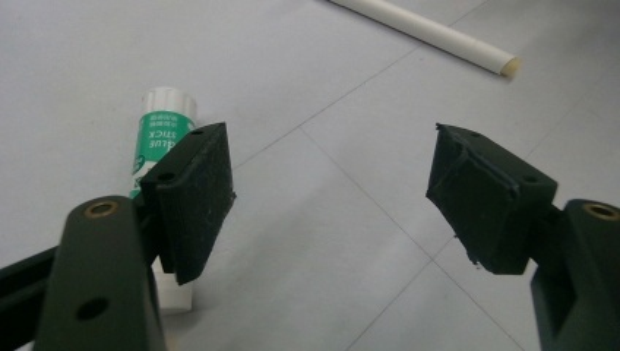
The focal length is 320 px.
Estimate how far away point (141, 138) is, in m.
0.132
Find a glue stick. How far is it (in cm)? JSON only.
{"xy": [158, 132], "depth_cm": 13.2}
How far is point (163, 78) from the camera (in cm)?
17.7
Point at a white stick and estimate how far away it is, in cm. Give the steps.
Pixel: (430, 32)
Opposite edges: (421, 40), (430, 19)
Apparent span = √((430 − 421)² + (40 − 19)²) = 23 px
Actual span ≈ 1.3 cm
Distance from the camera = focal length × actual span / apparent span = 320 × 1.3 / 23 = 18.1 cm
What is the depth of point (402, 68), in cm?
19.4
